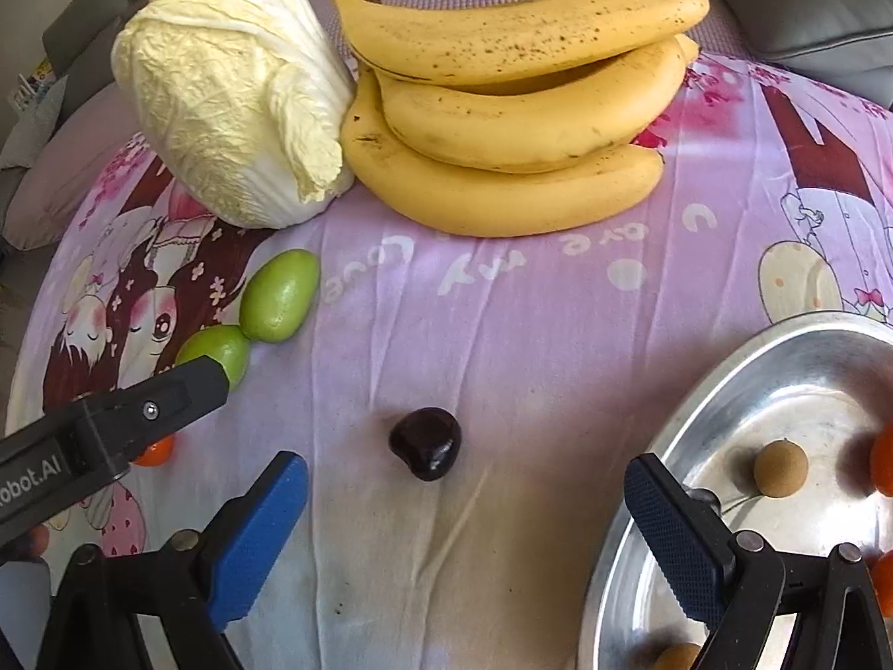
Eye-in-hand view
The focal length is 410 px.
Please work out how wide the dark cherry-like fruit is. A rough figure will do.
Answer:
1 inch
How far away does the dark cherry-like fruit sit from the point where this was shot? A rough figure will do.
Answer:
6 inches
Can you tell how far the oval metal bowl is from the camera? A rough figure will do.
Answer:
5 inches
